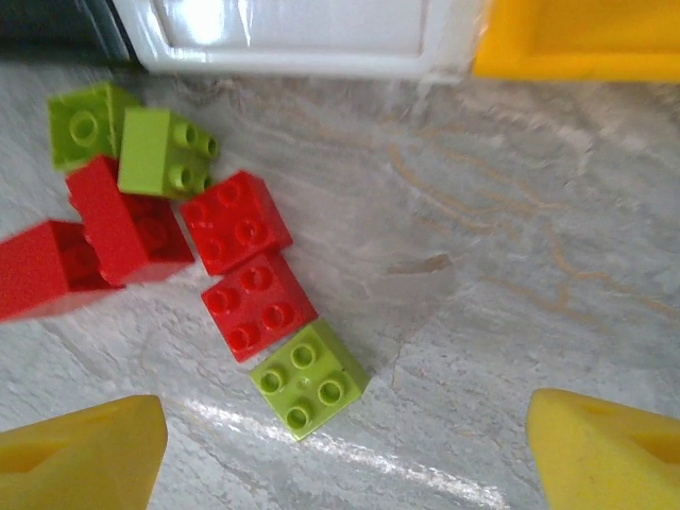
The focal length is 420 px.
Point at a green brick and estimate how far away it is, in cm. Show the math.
Location: (310, 379)
Opposite edges: (273, 407), (347, 350)
Apparent size = sqrt((347 - 273)^2 + (407 - 350)^2) = 93 px
Physical size: about 3.5 cm
Distance from the camera = focal length * physical size / apparent size = 420 * 3.5 / 93 = 15.8 cm
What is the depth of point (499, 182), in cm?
15.8
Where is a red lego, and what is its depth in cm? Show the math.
Location: (133, 231)
Opposite edges: (98, 158), (155, 280)
Apparent size = sqrt((155 - 98)^2 + (280 - 158)^2) = 135 px
Physical size: about 5.2 cm
Distance from the camera = focal length * physical size / apparent size = 420 * 5.2 / 135 = 16.2 cm
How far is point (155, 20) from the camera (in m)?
0.142
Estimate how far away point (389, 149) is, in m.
0.167
